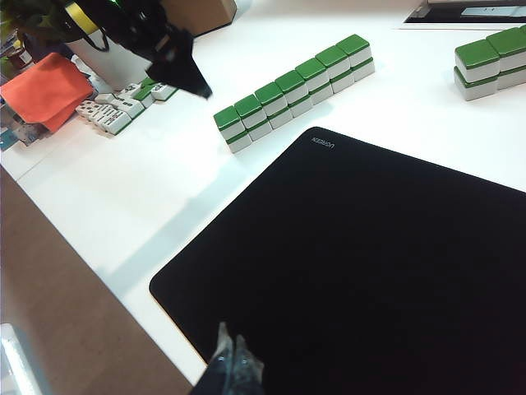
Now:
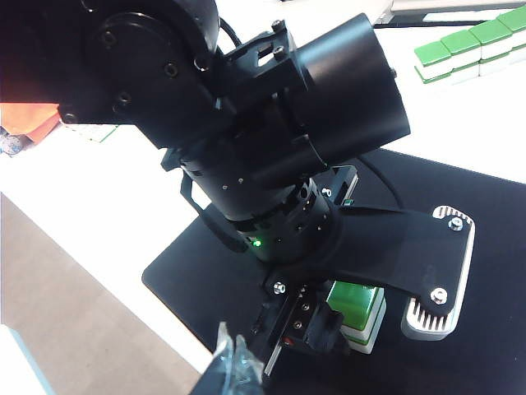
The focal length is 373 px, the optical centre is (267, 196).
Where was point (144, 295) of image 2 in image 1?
[151, 305]
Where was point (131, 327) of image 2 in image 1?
hidden
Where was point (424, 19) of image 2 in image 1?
[463, 14]
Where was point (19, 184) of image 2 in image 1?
[32, 175]
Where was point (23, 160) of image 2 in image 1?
[38, 149]
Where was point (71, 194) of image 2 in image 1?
[84, 189]
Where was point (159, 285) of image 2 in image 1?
[167, 297]
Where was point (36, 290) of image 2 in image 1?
[52, 274]
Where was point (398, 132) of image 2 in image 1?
moved
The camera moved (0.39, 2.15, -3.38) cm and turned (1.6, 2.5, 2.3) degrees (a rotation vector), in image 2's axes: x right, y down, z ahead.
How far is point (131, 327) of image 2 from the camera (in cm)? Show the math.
Match in image 1: hidden, so can't triangulate
Depth ≈ 136.1 cm
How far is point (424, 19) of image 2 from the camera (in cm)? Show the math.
Match in image 1: (463, 14)
Lens distortion: small
With the camera's turn undone = (463, 14) rotated by (-1.6, -2.5, -2.3) degrees = (433, 23)
Parallax in x = 433 − 424 = 9 px, too small to triangulate
Depth ≈ 59.9 cm
